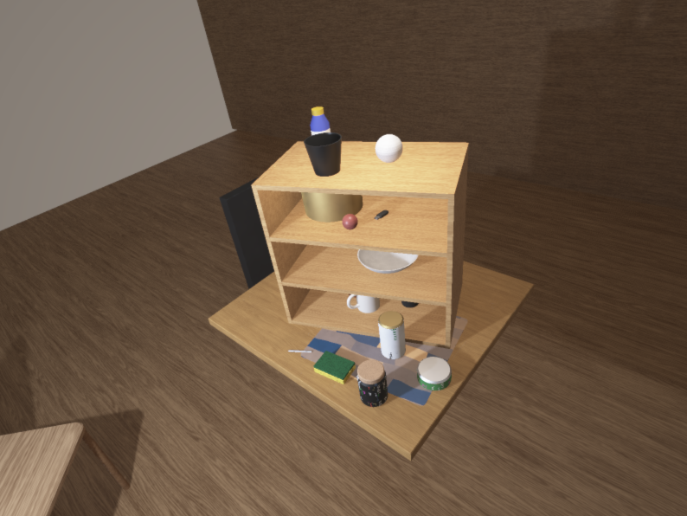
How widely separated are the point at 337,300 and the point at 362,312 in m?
0.104

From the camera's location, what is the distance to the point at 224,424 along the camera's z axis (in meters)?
2.128

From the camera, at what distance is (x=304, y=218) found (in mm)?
1198

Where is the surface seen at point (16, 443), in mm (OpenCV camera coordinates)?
(-1234, 701, 1634)

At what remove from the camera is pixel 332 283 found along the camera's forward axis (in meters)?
1.192

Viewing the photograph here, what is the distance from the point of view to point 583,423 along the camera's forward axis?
6.245 feet

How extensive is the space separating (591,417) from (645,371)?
16.41 inches

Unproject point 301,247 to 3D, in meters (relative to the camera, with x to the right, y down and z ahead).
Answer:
(-0.130, -0.033, 1.331)

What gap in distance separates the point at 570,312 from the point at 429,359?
5.634 feet

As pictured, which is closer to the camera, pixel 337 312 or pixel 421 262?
pixel 421 262

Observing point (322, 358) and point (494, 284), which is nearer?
point (322, 358)

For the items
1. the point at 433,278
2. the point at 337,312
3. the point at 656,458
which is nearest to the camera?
the point at 433,278

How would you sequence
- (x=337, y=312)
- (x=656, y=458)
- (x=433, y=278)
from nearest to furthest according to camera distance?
(x=433, y=278) → (x=337, y=312) → (x=656, y=458)

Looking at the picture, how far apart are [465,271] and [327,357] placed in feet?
1.837

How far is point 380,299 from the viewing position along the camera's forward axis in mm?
1340

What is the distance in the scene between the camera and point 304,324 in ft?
4.277

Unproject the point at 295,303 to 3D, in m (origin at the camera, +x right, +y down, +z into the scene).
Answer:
(-0.148, 0.140, 1.328)

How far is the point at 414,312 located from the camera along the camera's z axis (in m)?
1.275

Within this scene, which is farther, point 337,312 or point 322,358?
point 337,312

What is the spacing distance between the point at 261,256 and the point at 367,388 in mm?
1971

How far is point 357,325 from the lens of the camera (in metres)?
1.263

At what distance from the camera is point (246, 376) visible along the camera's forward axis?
92.99 inches

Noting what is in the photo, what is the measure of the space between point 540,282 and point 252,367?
5.935 ft
